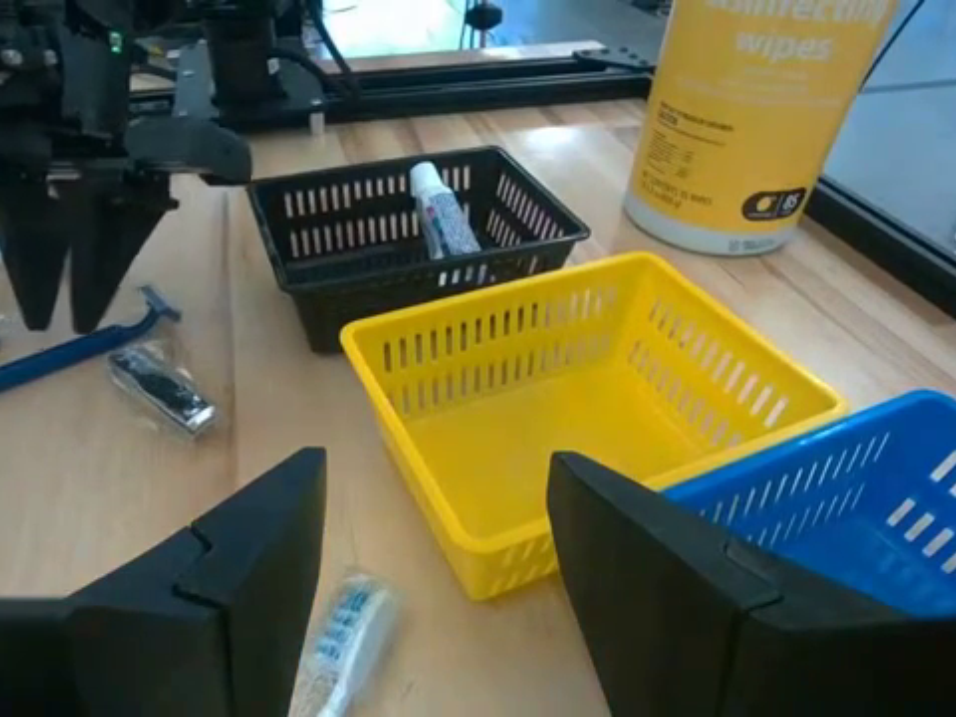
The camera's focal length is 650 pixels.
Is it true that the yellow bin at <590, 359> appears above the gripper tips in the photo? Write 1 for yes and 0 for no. 1
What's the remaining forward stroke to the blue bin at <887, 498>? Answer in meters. 0.113 meters
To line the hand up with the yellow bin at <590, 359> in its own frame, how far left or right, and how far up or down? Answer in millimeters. right 87 millimeters, down 53 millimeters
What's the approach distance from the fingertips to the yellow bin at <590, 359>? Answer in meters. 0.201 meters
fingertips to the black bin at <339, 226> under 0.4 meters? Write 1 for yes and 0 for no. 1
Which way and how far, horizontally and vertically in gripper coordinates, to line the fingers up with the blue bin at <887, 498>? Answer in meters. right 0.177 meters, down 0.077 meters
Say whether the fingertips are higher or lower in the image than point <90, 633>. higher
